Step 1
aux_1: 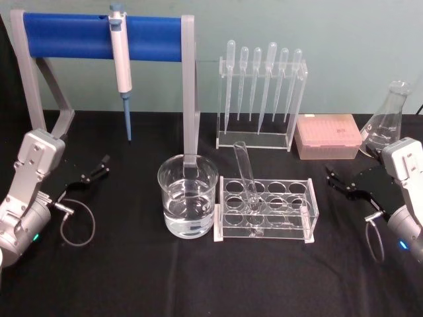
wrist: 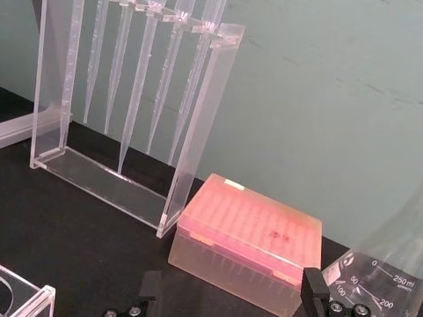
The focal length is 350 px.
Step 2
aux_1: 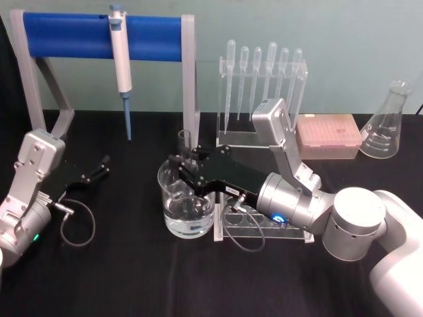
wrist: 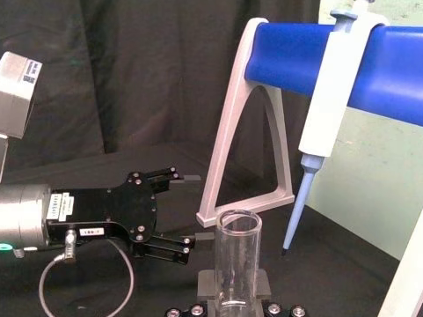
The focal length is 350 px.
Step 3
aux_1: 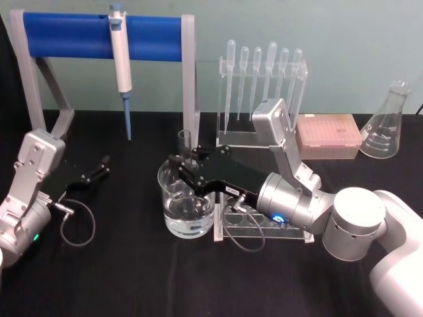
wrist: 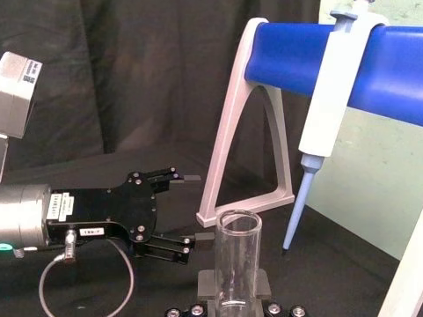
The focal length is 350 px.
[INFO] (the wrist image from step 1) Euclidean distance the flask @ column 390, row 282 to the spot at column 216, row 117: 20.0 in
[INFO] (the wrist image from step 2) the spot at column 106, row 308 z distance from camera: 14.0 in
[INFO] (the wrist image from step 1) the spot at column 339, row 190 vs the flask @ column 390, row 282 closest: the flask @ column 390, row 282
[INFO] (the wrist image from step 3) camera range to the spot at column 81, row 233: 12.2 in
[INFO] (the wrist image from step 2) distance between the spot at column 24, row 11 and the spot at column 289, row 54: 19.1 in
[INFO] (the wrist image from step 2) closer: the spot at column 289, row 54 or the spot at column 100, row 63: the spot at column 289, row 54
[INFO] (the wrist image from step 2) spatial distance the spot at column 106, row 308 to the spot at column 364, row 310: 10.8 in
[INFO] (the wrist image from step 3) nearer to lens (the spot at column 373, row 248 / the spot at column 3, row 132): the spot at column 3, row 132
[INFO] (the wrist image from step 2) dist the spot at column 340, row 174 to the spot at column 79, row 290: 27.0 in
